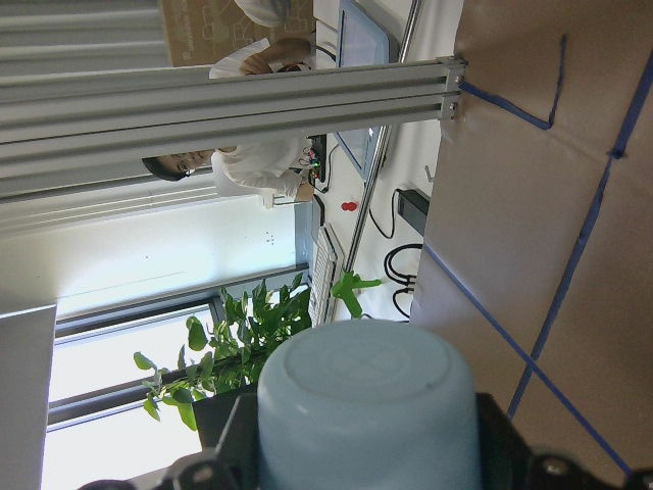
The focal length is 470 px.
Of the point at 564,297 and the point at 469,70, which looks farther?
the point at 469,70

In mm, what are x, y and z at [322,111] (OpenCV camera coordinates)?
(-6, -139, 494)

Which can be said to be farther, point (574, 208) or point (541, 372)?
point (541, 372)

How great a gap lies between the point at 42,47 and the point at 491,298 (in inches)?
124.01

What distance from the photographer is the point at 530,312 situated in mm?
520

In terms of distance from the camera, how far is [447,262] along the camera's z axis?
0.657 meters

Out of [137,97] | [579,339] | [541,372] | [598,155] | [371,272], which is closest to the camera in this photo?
[598,155]

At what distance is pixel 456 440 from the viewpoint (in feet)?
0.364

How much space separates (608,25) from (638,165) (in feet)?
0.369

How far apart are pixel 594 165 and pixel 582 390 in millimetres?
223

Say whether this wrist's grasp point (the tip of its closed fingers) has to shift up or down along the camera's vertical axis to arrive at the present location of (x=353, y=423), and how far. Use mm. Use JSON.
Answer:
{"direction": "up", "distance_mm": 19}

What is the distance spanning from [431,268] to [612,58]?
0.385 meters

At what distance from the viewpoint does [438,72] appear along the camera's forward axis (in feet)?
1.714

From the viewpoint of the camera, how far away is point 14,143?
1.337 feet

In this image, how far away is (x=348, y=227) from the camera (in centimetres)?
118.3

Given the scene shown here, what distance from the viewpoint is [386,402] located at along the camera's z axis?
0.107 meters

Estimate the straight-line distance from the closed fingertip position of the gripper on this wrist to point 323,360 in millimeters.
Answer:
46

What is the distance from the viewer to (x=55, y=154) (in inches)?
16.69

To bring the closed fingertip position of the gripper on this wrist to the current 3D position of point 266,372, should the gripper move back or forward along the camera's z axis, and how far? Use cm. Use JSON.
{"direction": "back", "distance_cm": 3.4}

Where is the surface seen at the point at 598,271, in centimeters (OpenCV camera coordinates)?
(24.1, 2.3, 42.4)

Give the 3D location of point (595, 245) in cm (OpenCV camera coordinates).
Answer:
(23.7, 0.0, 42.2)

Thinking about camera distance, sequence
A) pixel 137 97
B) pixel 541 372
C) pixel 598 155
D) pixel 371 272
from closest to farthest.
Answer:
pixel 598 155
pixel 137 97
pixel 541 372
pixel 371 272

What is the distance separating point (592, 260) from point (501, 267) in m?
0.129

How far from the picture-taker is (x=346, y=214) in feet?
3.847

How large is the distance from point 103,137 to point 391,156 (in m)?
0.574

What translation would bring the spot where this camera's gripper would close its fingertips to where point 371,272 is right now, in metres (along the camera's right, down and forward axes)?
(0.088, 0.005, 0.937)

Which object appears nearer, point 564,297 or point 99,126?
point 99,126
